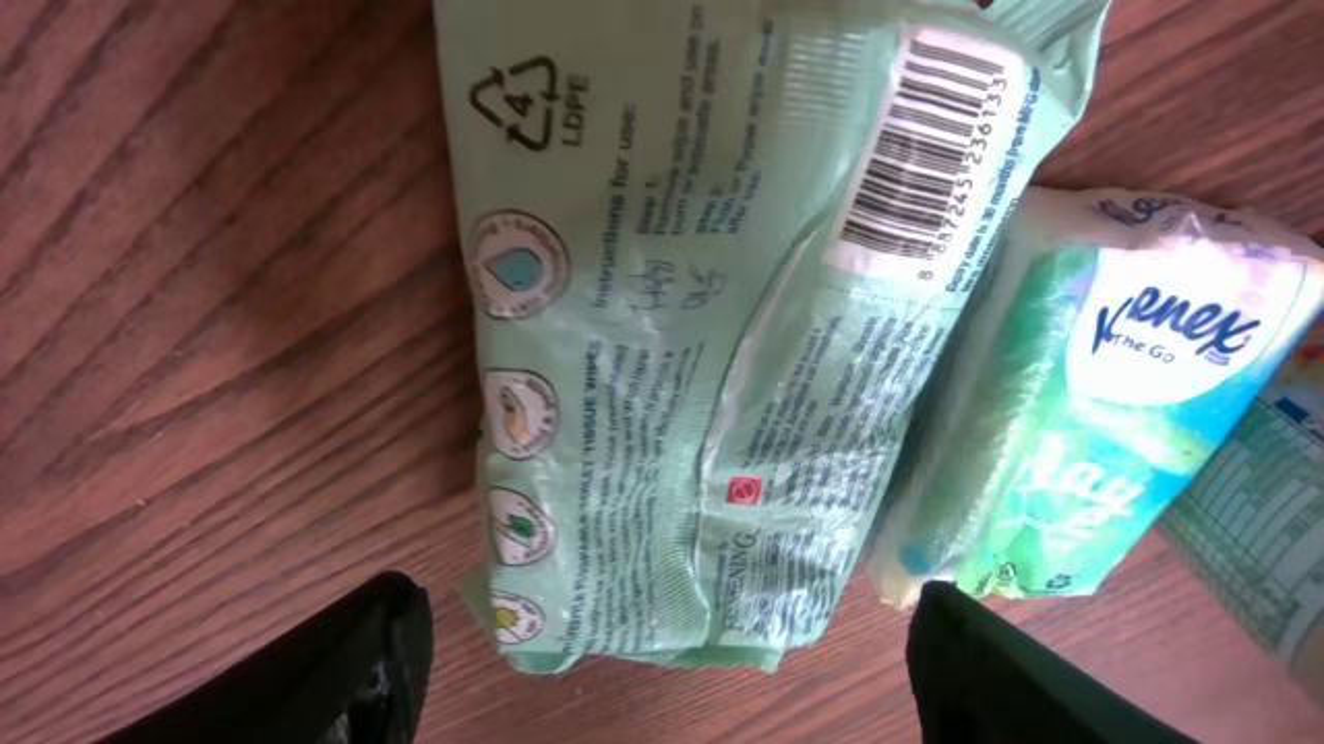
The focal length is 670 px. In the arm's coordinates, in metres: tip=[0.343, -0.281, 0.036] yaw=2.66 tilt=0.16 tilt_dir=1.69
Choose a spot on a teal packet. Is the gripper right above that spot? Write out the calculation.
Teal packet: pixel (1147, 300)
Going straight down, the gripper lands at: (649, 530)
Error right in the picture ≈ 0.069 m
Error up in the picture ≈ 0.039 m
Picture right, in the arm's axes = (cos(yaw), sin(yaw)) = (cos(2.66), sin(2.66)) = (-0.886, 0.463)
Picture up, in the arm's axes = (-sin(yaw), cos(yaw)) = (-0.463, -0.886)
Move = error right * picture right + error up * picture up = 0.069 * (-0.886, 0.463) + 0.039 * (-0.463, -0.886) = (-0.079, -0.003) m
New position = tip + move = (0.343, -0.281) + (-0.079, -0.003) = (0.264, -0.284) m
Distance to move = sqrt((-0.079)^2 + (-0.003)^2) = 0.079 m
Lined up (within 0.02 m)? 0.079 >= 0.02, so no
